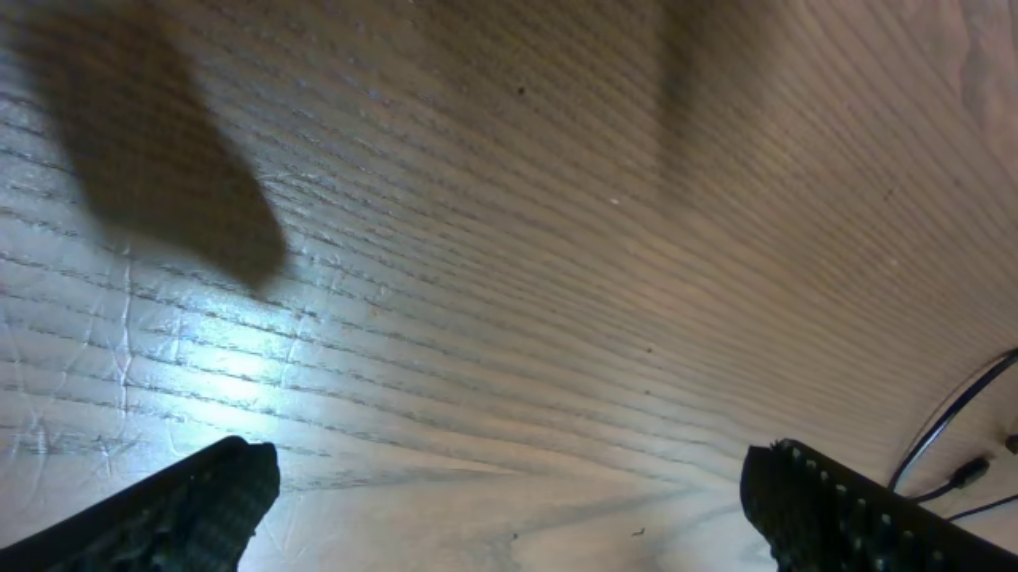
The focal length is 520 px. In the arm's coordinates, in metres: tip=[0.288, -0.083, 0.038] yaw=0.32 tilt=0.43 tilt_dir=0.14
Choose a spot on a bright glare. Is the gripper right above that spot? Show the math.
Bright glare: pixel (223, 374)
Spot straight below the gripper: (428, 325)
Offset right in the picture ~ -0.049 m
Offset up in the picture ~ -0.002 m
Picture right, in the arm's axes = (cos(yaw), sin(yaw)) = (cos(0.32), sin(0.32)) = (0.949, 0.315)
Picture up, in the arm's axes = (-sin(yaw), cos(yaw)) = (-0.315, 0.949)
Move = offset right * picture right + offset up * picture up = -0.049 * (0.949, 0.315) + (-0.002) * (-0.315, 0.949) = (-0.046, -0.017) m
New position = tip + move = (0.288, -0.083) + (-0.046, -0.017) = (0.242, -0.100) m
Distance to move = sqrt((-0.046)**2 + (-0.017)**2) = 0.049 m
Lined up (within 0.02 m)? 0.049 >= 0.02, so no
